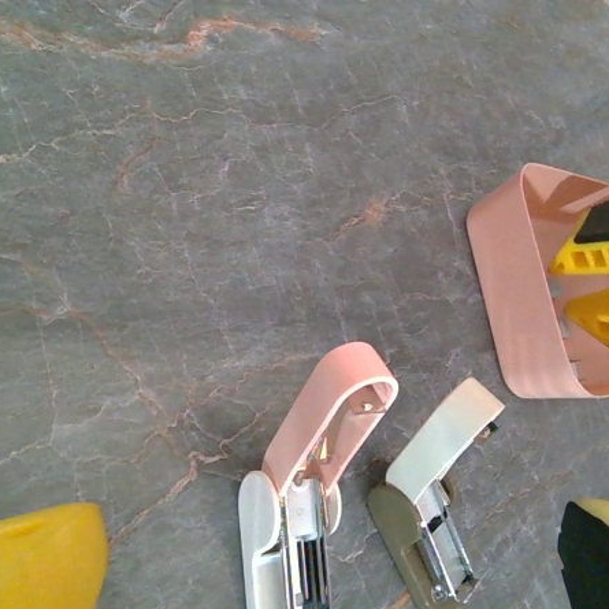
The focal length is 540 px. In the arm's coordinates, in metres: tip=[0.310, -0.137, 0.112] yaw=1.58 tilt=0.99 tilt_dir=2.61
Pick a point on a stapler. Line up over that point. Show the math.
Stapler: pixel (408, 505)
Going straight down, the gripper lands at: (138, 528)
Offset right in the image ≈ 0.093 m
Offset up in the image ≈ 0.007 m
Image right, in the arm's axes = (cos(yaw), sin(yaw)) = (cos(1.58), sin(1.58)) = (-0.009, 1.000)
Image up, in the arm's axes = (-sin(yaw), cos(yaw)) = (-1.000, -0.009)
Move = offset right · image right + offset up · image up = 0.093 · (-0.009, 1.000) + 0.007 · (-1.000, -0.009) = (-0.008, 0.093) m
Goal = tip + move = (0.310, -0.137) + (-0.008, 0.093) = (0.302, -0.044) m
Length of the move = √((-0.008)² + 0.093²) = 0.093 m
Already lined up (within 0.02 m)? 0.093 ≥ 0.02, so no
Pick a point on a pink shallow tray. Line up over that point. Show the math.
Pink shallow tray: pixel (524, 222)
Going straight down, the gripper lands at: (138, 528)
Offset right in the image ≈ 0.168 m
Offset up in the image ≈ 0.147 m
Image right, in the arm's axes = (cos(yaw), sin(yaw)) = (cos(1.58), sin(1.58)) = (-0.009, 1.000)
Image up, in the arm's axes = (-sin(yaw), cos(yaw)) = (-1.000, -0.009)
Move = offset right · image right + offset up · image up = 0.168 · (-0.009, 1.000) + 0.147 · (-1.000, -0.009) = (-0.149, 0.167) m
Goal = tip + move = (0.310, -0.137) + (-0.149, 0.167) = (0.161, 0.030) m
Length of the move = √((-0.149)² + 0.167²) = 0.224 m
Already lined up (within 0.02 m)? 0.224 ≥ 0.02, so no
